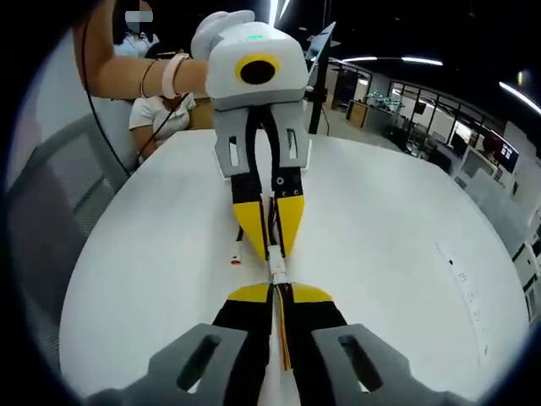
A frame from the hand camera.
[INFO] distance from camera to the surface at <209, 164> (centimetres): 32.7
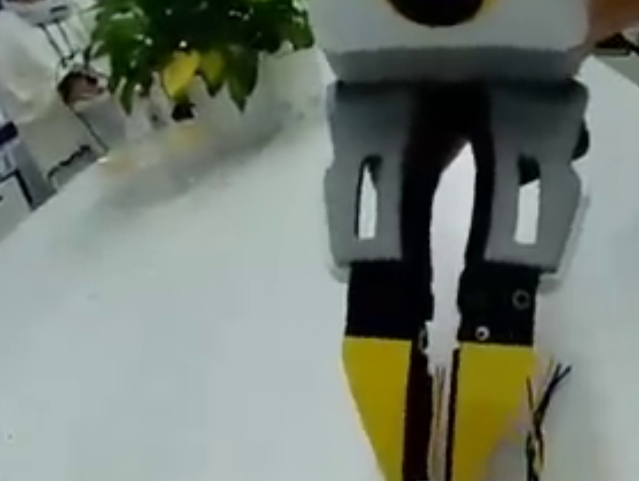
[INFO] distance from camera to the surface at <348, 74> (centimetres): 15.2
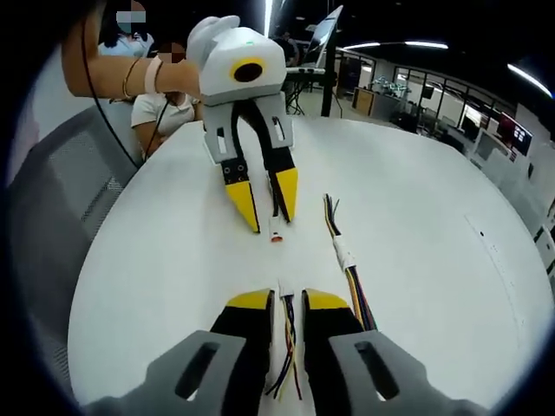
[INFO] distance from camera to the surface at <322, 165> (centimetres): 27.4
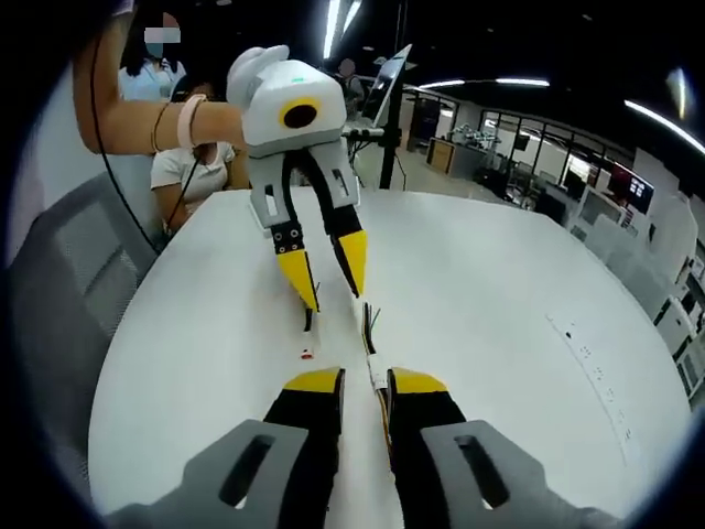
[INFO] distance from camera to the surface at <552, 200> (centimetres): 289.5
